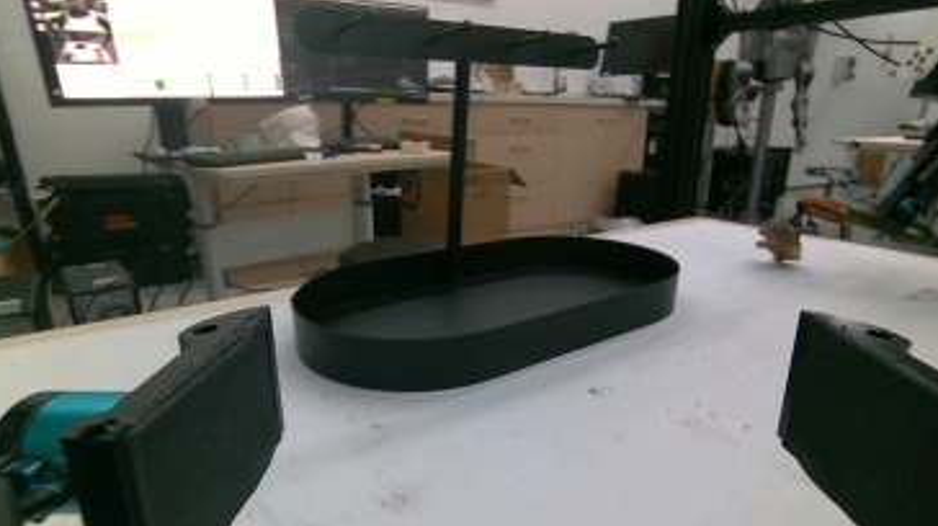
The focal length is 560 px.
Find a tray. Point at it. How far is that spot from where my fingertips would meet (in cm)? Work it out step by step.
Where the fingertips would meet: at (522, 341), depth ≈ 11.4 cm
Tray: at (434, 321), depth ≈ 39.0 cm
Ahead = object depth − fingertip depth = 39.0 − 11.4 = 27.6 cm
Right of the fingertips ≈ -3.8 cm
Down from the fingertips ≈ 0.4 cm
Total distance = √(ahead² + right² + down²) = √(27.6² + (-3.8)² + 0.4²) = 27.9 cm
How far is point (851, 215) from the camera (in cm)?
47.4
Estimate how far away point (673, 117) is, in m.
1.494
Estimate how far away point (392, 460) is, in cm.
24.0
